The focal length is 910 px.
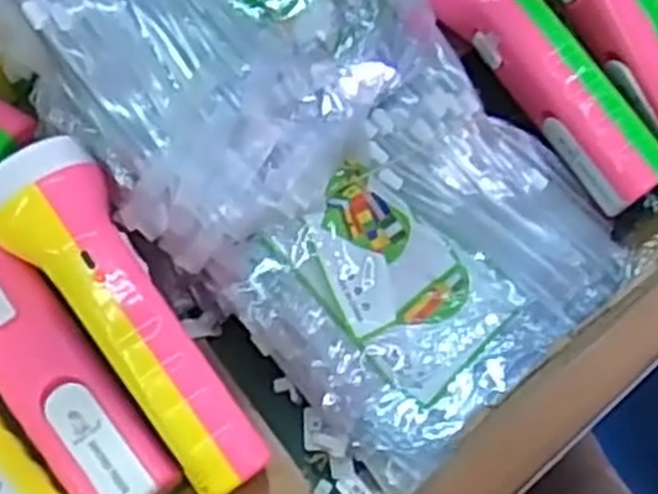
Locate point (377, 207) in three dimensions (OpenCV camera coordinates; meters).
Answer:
(0.022, -0.018, 0.412)

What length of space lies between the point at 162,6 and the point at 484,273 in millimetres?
184

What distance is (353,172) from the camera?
410mm

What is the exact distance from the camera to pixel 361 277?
395 mm

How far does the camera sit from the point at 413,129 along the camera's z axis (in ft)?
1.371

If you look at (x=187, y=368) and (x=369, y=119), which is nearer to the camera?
(x=187, y=368)

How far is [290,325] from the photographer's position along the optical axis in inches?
15.38

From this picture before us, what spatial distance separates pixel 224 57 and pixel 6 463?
0.189 m

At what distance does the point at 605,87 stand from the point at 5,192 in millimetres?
284

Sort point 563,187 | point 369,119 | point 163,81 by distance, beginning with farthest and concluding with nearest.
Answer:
point 563,187 > point 369,119 > point 163,81

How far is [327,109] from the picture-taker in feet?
1.314

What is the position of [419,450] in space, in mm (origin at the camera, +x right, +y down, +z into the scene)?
(39, 88, 391)

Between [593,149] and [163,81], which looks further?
[593,149]

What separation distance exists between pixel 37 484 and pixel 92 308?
0.075 metres

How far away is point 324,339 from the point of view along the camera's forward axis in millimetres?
391

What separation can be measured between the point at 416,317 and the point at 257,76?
0.423ft

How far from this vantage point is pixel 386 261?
407 millimetres

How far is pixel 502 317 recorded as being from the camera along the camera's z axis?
0.419m

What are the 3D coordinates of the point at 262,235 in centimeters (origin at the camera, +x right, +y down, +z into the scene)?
(-2.8, -0.5, 38.7)

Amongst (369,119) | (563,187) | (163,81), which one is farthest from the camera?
(563,187)

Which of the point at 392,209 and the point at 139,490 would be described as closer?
the point at 139,490

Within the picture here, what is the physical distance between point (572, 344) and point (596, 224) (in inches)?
3.50

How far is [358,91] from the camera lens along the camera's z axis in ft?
1.315
